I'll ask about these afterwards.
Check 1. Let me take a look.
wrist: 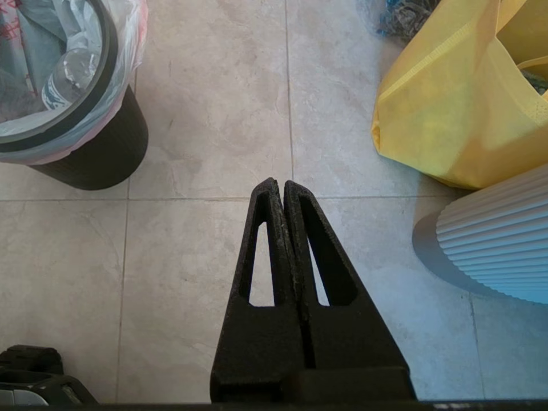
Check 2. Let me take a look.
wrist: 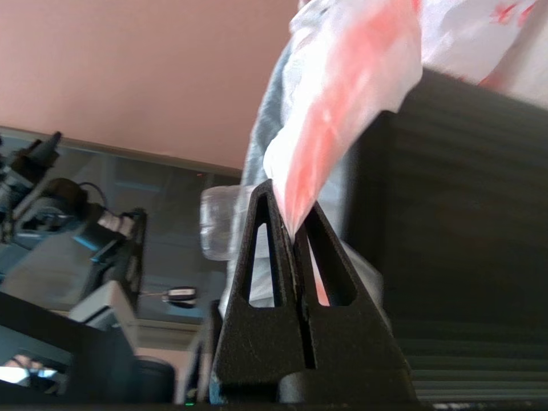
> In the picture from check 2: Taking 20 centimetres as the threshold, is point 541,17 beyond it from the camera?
yep
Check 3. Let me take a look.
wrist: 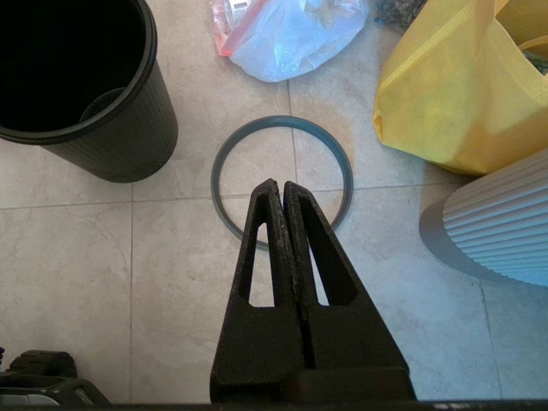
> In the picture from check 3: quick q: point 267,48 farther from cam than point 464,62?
yep
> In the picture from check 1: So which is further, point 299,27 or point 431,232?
point 299,27
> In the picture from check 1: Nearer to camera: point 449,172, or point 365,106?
point 449,172
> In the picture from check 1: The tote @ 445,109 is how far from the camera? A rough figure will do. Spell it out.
fifty-five centimetres
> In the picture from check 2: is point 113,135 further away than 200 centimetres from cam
nope
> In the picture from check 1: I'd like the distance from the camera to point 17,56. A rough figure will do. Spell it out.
fifty centimetres
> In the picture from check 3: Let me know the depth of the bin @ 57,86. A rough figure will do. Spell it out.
sixty centimetres
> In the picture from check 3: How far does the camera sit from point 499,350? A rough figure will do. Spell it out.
sixty-four centimetres
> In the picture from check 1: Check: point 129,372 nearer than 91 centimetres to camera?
yep
